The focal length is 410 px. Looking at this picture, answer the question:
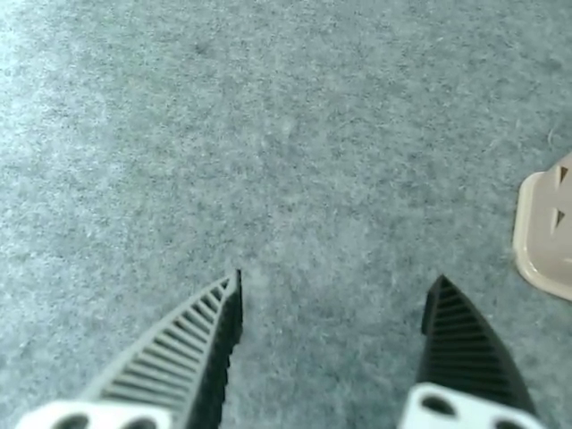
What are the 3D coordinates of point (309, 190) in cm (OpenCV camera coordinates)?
(1.5, -0.9, 18.9)

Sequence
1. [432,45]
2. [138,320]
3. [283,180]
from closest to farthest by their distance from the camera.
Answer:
[138,320]
[283,180]
[432,45]

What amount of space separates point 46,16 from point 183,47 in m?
0.074

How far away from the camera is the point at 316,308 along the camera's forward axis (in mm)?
169

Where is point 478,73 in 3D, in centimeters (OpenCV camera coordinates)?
(11.3, -7.7, 23.0)

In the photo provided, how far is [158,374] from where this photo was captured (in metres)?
0.086

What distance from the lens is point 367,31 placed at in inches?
9.17

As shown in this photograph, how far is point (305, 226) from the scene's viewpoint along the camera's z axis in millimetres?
182

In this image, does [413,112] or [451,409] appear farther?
[413,112]

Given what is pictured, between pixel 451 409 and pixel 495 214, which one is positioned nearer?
pixel 451 409

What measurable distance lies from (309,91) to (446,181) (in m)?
0.082

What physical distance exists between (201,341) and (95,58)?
0.557 feet

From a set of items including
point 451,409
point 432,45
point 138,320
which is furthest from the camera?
point 432,45

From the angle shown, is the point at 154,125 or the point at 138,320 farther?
the point at 154,125

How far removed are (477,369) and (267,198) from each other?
0.115m

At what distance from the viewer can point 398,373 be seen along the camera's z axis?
0.533 feet

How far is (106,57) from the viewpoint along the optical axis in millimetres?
207

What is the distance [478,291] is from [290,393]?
92 mm

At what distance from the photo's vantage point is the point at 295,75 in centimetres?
21.4

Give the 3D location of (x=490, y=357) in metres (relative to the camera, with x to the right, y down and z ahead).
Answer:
(0.047, 0.033, 0.090)

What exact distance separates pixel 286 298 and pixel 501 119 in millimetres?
152

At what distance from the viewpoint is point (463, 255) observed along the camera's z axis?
184mm

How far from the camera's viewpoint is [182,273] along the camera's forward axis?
0.169m
